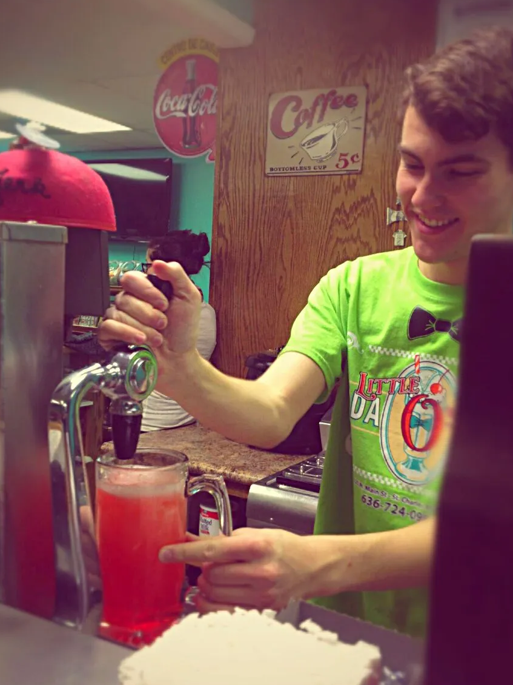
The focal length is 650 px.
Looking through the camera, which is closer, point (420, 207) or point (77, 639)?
point (77, 639)

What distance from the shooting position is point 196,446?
2.04m

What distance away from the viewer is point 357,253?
1868 millimetres

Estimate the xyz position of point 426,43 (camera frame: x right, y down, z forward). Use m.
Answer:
(0.20, -0.35, 0.76)

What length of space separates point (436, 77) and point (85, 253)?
49 centimetres

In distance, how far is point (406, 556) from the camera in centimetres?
63

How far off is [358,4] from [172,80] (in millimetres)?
574

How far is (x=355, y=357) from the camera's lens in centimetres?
108

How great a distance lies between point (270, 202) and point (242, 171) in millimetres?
109

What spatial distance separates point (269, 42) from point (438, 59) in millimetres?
590

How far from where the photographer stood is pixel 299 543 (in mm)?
650

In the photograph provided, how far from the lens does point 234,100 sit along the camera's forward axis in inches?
63.5

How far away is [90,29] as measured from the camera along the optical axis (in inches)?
38.0

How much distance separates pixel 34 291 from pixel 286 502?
51.5 inches

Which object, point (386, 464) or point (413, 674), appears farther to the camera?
point (386, 464)

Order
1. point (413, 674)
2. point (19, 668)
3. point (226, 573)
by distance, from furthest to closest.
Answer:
point (226, 573)
point (19, 668)
point (413, 674)

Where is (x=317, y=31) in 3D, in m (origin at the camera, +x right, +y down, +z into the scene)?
(0.12, -0.63, 1.33)

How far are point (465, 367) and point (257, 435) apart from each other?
2.83 ft

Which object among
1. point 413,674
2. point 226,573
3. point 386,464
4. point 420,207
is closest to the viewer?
point 413,674

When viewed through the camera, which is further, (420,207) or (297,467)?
(297,467)

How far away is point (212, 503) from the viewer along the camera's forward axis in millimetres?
1758

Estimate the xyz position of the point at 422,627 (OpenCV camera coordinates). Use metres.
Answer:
(0.06, 0.11, 0.26)

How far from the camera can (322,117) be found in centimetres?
143
